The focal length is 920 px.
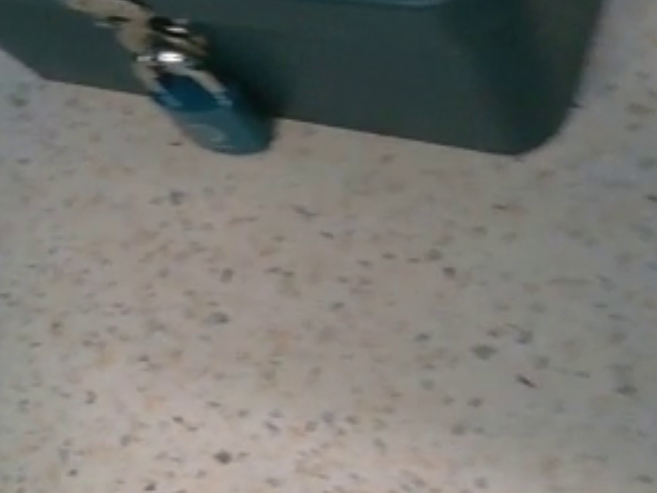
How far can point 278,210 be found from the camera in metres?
0.245

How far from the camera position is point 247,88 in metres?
0.233

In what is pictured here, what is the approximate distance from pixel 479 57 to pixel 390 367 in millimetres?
78

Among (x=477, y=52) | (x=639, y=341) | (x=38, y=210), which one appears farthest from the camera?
(x=38, y=210)

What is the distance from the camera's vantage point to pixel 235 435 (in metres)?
0.231

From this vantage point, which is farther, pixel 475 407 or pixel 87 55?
pixel 87 55

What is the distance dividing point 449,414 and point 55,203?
13.7 cm

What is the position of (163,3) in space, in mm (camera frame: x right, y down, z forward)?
(-34, -48, 191)

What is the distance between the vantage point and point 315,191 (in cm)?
24.2

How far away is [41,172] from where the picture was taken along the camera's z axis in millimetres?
280

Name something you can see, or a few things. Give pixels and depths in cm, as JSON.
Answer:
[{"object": "padlock", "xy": [177, 78], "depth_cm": 22.5}]

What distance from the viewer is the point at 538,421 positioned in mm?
205

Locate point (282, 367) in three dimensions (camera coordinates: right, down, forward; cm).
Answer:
(-1.2, 3.1, 23.2)

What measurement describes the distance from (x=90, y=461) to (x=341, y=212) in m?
0.096

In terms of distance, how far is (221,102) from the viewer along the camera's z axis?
0.229 m

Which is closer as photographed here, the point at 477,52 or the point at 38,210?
the point at 477,52

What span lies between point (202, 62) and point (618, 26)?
0.096 m

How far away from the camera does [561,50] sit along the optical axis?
0.662 ft
